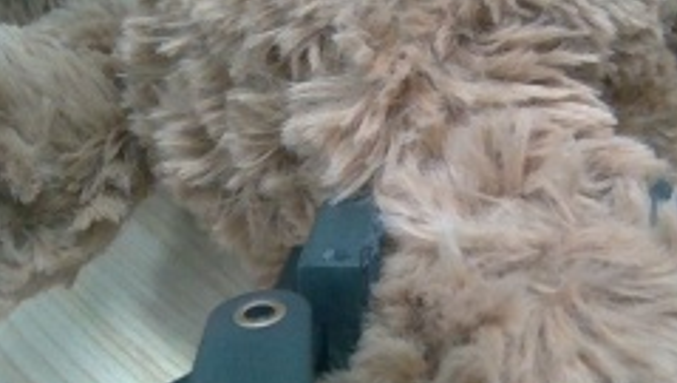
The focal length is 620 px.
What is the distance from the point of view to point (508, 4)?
0.273 feet

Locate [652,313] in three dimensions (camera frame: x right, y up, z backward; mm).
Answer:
(35, -14, -64)

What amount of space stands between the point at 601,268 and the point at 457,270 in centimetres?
1.7

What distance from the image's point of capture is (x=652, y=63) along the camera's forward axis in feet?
0.290

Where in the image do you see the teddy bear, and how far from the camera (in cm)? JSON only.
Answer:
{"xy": [437, 49], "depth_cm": 8.5}

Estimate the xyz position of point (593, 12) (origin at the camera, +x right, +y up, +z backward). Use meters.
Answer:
(0.036, 0.026, -0.083)

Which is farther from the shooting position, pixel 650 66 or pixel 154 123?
pixel 154 123

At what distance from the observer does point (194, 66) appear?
107 mm

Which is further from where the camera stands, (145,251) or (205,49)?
(145,251)

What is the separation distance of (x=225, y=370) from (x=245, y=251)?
48 millimetres

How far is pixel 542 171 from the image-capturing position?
0.076 metres

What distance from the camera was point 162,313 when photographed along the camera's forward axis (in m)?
0.177

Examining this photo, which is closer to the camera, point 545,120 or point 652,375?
point 652,375

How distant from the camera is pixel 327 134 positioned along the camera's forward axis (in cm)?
8.7

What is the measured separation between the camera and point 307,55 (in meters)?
0.093

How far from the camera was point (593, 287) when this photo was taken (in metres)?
0.066

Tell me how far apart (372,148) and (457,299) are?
1.01 inches

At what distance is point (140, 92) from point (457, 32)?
0.066 meters
